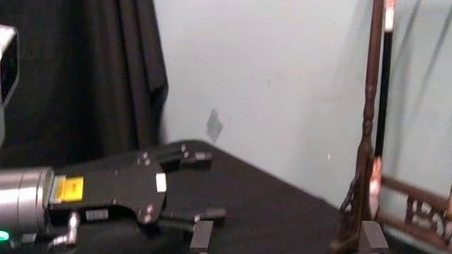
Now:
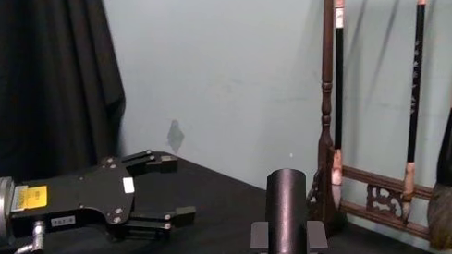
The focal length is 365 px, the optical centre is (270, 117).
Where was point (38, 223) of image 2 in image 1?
[73, 215]
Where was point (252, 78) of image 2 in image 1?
[293, 74]
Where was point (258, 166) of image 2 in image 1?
[294, 163]
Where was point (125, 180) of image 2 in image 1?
[158, 177]
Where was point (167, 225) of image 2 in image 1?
[195, 227]
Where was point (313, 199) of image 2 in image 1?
[349, 207]
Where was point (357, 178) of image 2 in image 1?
[397, 189]
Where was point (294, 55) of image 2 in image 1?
[338, 54]
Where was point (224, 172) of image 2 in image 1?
[259, 166]
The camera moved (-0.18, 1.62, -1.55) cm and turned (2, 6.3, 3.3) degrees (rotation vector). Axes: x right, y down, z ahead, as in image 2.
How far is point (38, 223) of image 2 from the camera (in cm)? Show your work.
Same point in image 1: (73, 215)
Lens distortion: small
Without the rotation = (73, 215) rotated by (-2, -6.3, -3.3) degrees = (22, 249)
Shift in y = 249 − 223 = 26 px
Pixels from centre = 249 − 117 = 132 px
Depth = (focal length × move down − pixels from centre × move ahead) ÷ shift = (365 × 1.62 − 132 × (-1.55)) ÷ 26 = (591.3 − (-204.6)) ÷ 26 = 795.9 ÷ 26 = 30.6 cm
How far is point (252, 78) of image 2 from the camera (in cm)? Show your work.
Same point in image 1: (293, 74)
Lens distortion: small
Without the rotation = (293, 74) rotated by (-2, -6.3, -3.3) degrees = (251, 87)
Shift in y = 87 − 78 = 9 px, too small to triangulate
Depth by eye ≈ 59.9 cm
